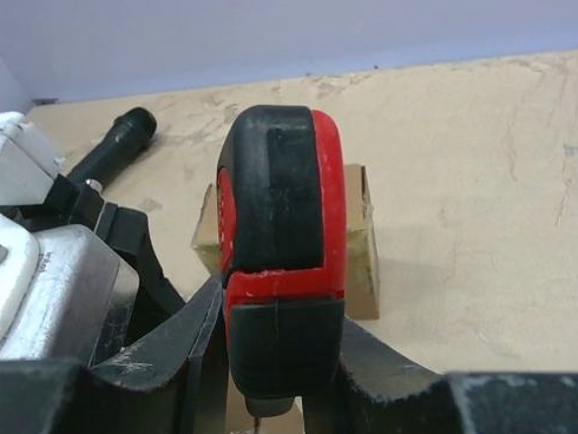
> whats closer to the camera the point at (x=471, y=138) or the point at (x=21, y=77)
Answer in a sentence.
Between the point at (x=471, y=138) and the point at (x=21, y=77), the one that comes first in depth is the point at (x=471, y=138).
> What's the depth of the point at (x=538, y=197) in this frame? [cm] A rough figure will do. Answer in a sentence.
The point at (x=538, y=197) is at a depth of 39 cm.
> How far into the scene is the point at (x=334, y=400), counting from the camera? [cm] A rough figure will do. Answer in a sentence.
The point at (x=334, y=400) is at a depth of 7 cm.
> What's nearer the camera in this picture, the point at (x=314, y=24) or the point at (x=117, y=366)? Answer in a sentence.
Depth-wise, of the point at (x=314, y=24) and the point at (x=117, y=366), the nearer is the point at (x=117, y=366).
> How far from the camera would you say the point at (x=399, y=148) is? [cm] A rough figure will do. Answer in a sentence.
The camera is separated from the point at (x=399, y=148) by 48 cm.
